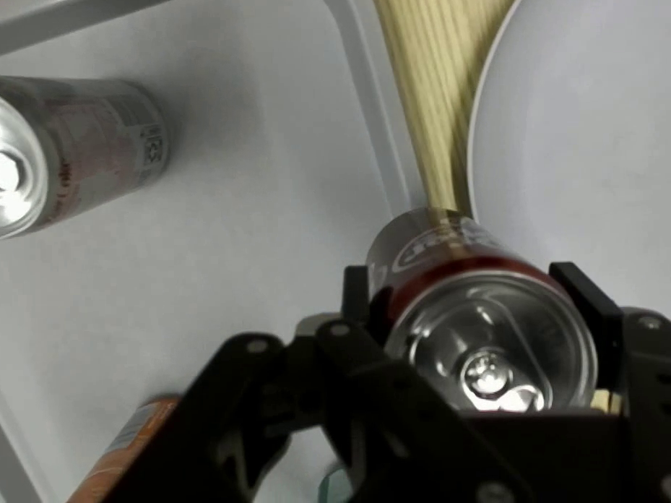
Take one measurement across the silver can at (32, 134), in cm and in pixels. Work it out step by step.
Physical span ~ 5.6 cm
Edge pixels: (32, 77), (32, 232)
Span in pixels = 232 - 77 = 155 px
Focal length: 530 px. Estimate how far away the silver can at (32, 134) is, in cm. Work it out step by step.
Distance from the camera = focal length * physical span / span in pixels = 530 * 5.6 / 155 = 19.1 cm
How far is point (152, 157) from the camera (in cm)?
25.1
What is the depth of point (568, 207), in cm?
27.7
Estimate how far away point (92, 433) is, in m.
0.323
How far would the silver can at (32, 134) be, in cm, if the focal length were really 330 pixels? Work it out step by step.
Distance from the camera = focal length * physical span / span in pixels = 330 * 5.6 / 155 = 11.9 cm
